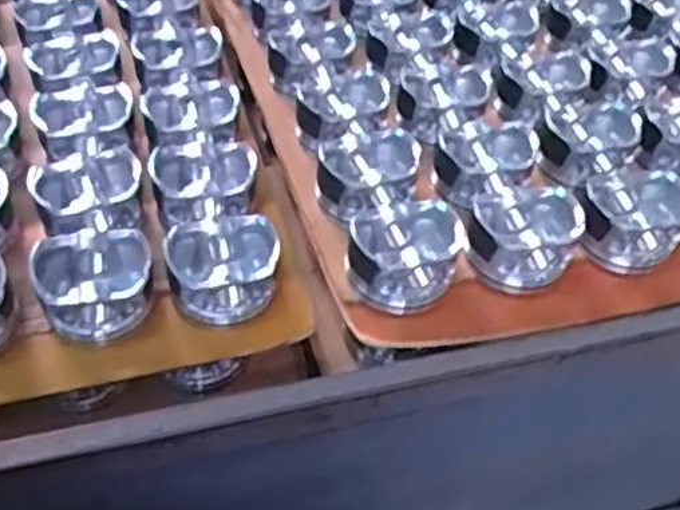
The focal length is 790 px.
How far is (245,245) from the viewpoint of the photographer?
603mm

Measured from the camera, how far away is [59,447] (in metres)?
0.49

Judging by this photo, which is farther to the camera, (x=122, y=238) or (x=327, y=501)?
(x=327, y=501)

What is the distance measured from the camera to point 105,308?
54.3 centimetres

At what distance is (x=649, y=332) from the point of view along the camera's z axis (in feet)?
1.93

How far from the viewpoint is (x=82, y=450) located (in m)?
0.49

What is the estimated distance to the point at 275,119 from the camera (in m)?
0.77

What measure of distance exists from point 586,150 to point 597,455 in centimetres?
31.0

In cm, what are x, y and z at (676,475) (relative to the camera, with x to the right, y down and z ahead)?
(38.1, 25.0, 91.3)

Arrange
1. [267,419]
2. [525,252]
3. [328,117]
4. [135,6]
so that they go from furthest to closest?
[135,6], [328,117], [525,252], [267,419]

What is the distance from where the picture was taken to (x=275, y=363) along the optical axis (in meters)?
0.62

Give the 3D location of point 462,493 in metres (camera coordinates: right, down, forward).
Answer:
(0.117, 0.227, 0.761)

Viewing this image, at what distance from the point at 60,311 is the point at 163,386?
97 millimetres

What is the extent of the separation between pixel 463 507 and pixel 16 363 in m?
0.46

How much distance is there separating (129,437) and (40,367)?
0.09 metres

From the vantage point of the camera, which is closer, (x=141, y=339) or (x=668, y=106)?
(x=141, y=339)

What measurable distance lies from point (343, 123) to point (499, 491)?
394mm

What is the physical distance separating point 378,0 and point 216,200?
0.34 meters

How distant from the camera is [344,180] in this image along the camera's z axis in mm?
628

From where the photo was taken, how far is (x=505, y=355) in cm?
56.8

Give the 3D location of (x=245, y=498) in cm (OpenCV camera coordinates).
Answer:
(-7.5, 19.4, 62.7)

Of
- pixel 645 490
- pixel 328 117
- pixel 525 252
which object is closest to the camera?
pixel 525 252
